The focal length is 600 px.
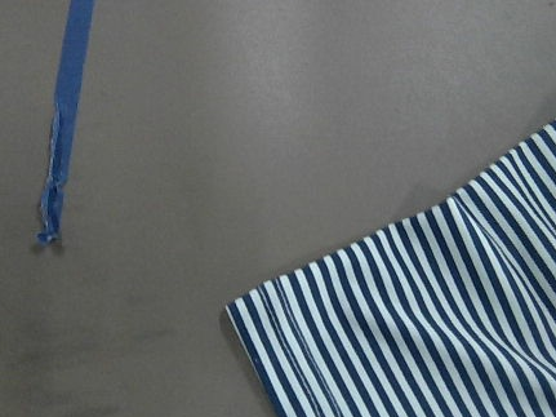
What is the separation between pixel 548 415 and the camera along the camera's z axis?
0.23m

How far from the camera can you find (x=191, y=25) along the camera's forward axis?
25.1cm

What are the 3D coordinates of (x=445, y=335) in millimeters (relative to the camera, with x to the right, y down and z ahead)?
(62, 47, 228)

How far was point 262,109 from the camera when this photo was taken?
246 mm

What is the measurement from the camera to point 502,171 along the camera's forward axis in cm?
25.2

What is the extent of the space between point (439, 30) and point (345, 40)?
0.143ft

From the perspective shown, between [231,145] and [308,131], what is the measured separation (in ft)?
0.11

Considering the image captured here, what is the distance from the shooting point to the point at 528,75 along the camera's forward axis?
10.55 inches

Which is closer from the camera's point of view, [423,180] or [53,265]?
[53,265]

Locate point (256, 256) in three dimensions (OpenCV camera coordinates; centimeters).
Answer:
(-0.8, 1.8, 23.1)

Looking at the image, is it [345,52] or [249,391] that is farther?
[345,52]

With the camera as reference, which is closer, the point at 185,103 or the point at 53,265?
the point at 53,265

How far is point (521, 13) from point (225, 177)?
0.517ft

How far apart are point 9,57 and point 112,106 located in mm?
47

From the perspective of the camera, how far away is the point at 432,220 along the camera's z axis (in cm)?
24.1

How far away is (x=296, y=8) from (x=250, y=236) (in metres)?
0.10

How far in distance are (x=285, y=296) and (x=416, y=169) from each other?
0.250 ft

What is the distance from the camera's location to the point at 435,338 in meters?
0.23

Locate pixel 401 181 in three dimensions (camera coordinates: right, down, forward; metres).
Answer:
(0.050, -0.011, 0.247)

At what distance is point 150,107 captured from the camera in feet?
0.79

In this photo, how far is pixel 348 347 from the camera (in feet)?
0.74
